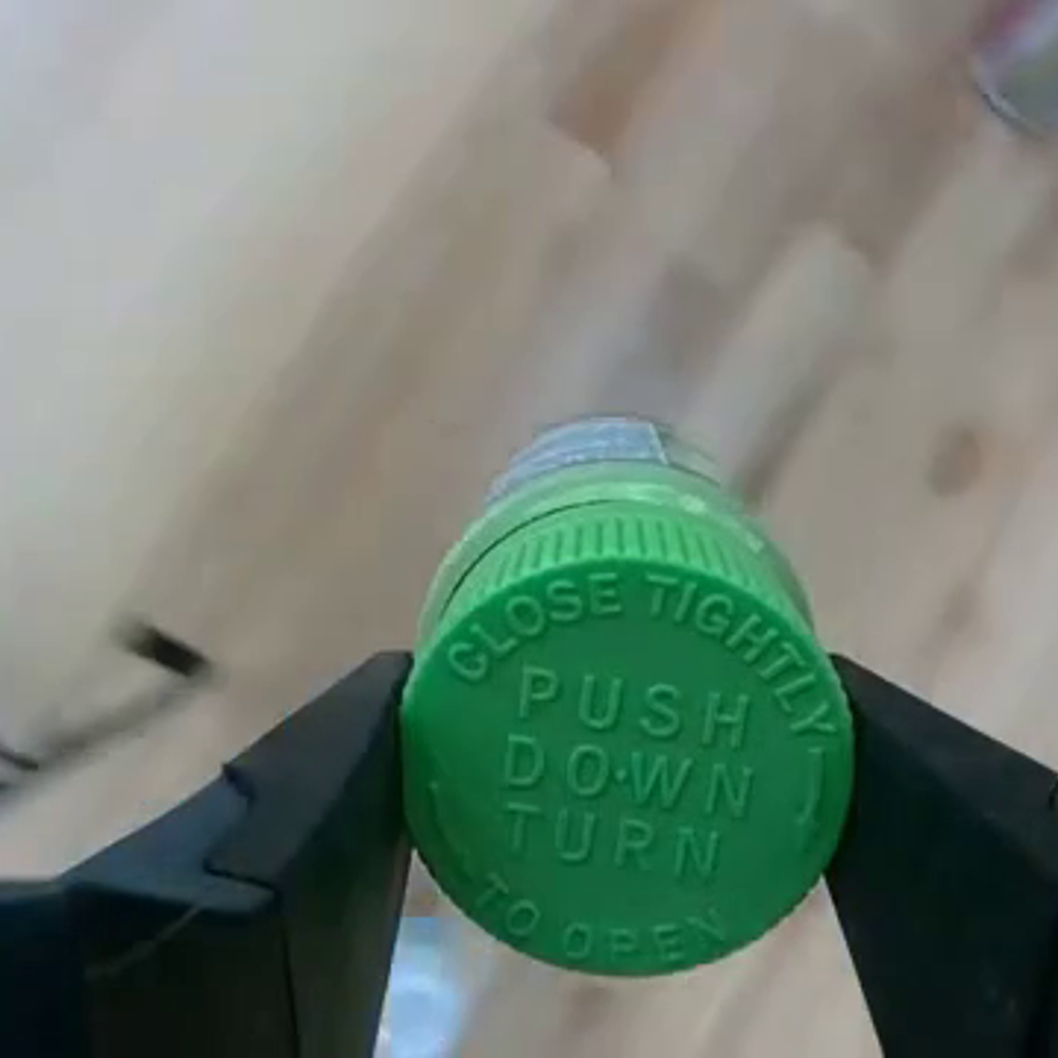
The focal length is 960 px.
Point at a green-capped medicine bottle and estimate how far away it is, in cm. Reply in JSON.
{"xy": [627, 771], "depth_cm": 9.4}
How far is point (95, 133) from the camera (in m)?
0.380
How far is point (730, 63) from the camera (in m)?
0.417
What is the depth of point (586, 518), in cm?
9.9
